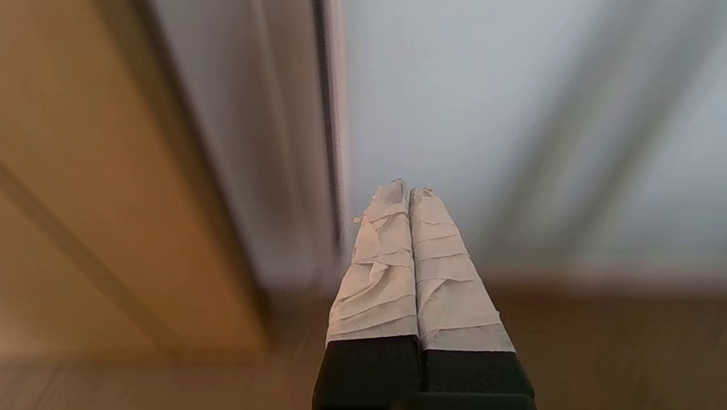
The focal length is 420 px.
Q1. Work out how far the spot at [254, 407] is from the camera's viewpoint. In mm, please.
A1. 697

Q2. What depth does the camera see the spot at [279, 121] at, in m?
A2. 0.478

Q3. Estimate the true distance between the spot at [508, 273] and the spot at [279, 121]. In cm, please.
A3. 54.3

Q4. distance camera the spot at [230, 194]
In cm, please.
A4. 55.9

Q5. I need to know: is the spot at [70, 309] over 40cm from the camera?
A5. yes

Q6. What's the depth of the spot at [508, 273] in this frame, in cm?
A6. 80.3

